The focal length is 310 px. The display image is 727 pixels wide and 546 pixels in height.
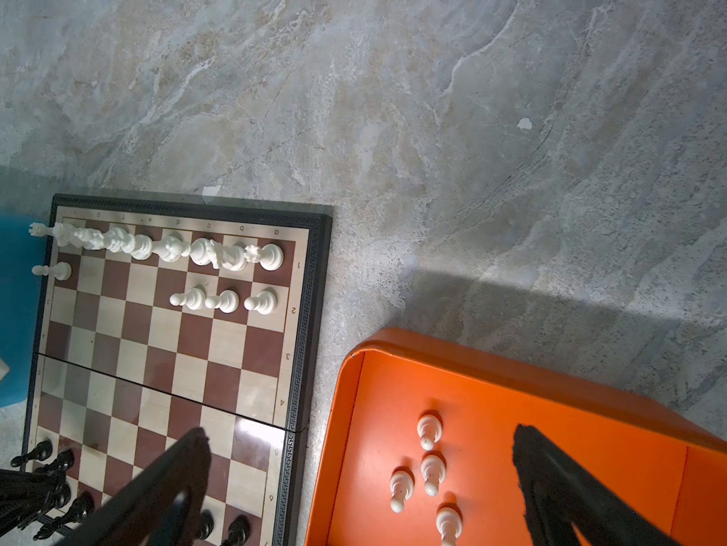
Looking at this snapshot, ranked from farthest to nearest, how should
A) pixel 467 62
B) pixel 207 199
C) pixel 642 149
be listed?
pixel 207 199 > pixel 467 62 > pixel 642 149

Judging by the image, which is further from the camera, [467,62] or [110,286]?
[110,286]

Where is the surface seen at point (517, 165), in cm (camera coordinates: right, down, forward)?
(9.8, -6.4, 19.7)

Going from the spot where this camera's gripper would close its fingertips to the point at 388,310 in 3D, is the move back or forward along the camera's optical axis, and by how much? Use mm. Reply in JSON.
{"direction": "forward", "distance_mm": 122}

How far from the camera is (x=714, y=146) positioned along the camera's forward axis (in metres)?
0.170

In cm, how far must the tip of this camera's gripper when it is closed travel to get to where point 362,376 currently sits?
12.3

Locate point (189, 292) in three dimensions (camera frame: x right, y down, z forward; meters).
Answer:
(-0.136, 0.014, 0.239)

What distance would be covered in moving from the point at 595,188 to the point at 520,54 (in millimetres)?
93

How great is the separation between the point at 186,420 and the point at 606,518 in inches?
10.49

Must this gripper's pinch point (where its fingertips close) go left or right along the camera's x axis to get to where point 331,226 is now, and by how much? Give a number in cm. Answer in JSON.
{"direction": "left", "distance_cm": 2.1}

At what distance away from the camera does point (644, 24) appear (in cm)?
18.1

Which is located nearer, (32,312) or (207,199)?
(207,199)

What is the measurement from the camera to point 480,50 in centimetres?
20.6

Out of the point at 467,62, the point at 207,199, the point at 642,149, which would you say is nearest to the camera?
the point at 642,149

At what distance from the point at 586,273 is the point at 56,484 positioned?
0.414 m

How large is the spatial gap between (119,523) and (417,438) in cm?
17.4

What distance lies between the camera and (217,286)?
23.9 cm

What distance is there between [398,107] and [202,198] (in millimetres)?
178

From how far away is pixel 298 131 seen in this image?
24.1cm

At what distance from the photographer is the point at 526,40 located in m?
0.198

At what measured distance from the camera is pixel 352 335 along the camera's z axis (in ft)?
0.732

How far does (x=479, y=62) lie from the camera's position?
205 millimetres

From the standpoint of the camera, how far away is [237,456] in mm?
227

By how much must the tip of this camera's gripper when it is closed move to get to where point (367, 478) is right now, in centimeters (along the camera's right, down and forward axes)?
(0.5, 8.3, 11.8)

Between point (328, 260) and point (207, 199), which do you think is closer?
point (328, 260)

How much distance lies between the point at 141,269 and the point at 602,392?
33.5 cm

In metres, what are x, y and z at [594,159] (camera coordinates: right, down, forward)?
(0.138, -0.064, 0.186)
